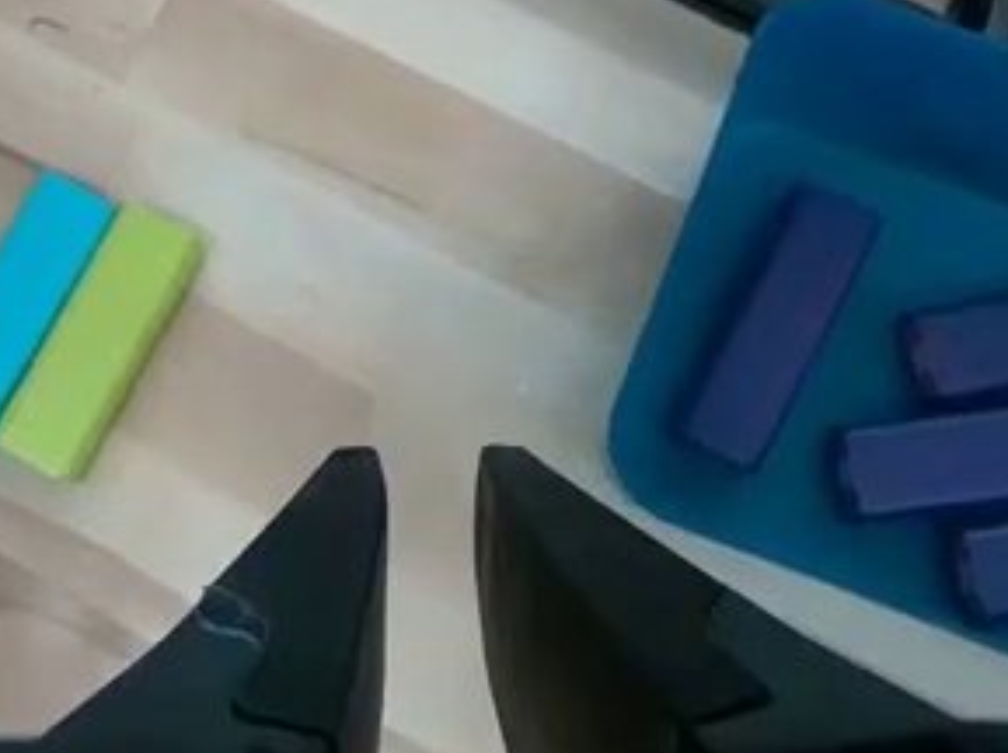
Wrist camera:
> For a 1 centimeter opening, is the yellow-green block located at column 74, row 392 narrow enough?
No
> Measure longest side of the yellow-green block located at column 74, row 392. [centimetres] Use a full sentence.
Based on the photo, the length of the yellow-green block located at column 74, row 392 is estimated at 7.5 centimeters.
